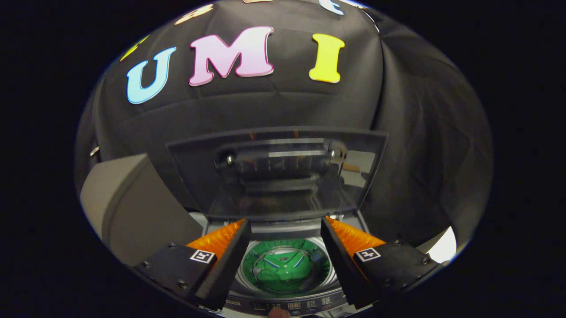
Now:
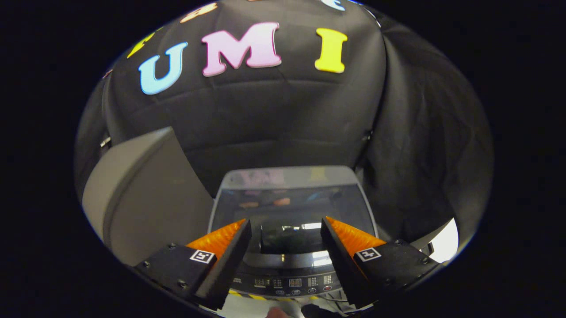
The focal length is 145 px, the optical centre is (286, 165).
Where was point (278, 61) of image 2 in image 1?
[270, 70]
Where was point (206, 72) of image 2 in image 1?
[192, 81]
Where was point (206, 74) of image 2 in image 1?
[192, 84]
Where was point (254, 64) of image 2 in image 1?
[244, 73]
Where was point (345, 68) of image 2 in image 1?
[340, 78]
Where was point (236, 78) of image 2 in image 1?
[225, 89]
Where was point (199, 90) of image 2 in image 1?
[185, 101]
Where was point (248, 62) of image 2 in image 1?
[238, 70]
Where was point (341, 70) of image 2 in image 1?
[337, 79]
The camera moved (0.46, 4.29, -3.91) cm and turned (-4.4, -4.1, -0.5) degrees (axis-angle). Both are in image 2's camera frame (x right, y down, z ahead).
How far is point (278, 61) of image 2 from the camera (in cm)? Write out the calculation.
Match in image 1: (270, 70)
Lens distortion: too large to triangulate
Estimated depth ≈ 46.1 cm
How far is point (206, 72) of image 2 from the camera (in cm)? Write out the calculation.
Match in image 1: (192, 81)
Lens distortion: too large to triangulate
Estimated depth ≈ 43.5 cm
